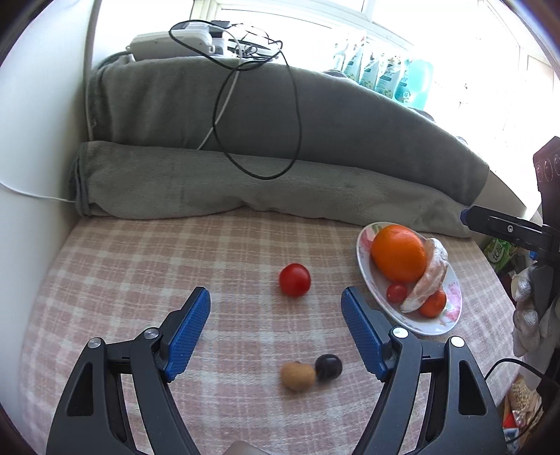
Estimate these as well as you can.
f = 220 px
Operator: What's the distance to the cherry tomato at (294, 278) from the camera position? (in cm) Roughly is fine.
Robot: 20 centimetres
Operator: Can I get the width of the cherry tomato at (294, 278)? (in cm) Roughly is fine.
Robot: 3 centimetres
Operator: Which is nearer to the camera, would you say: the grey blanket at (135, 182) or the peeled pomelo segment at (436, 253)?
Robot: the peeled pomelo segment
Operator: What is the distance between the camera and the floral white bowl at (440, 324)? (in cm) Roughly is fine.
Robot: 18 centimetres
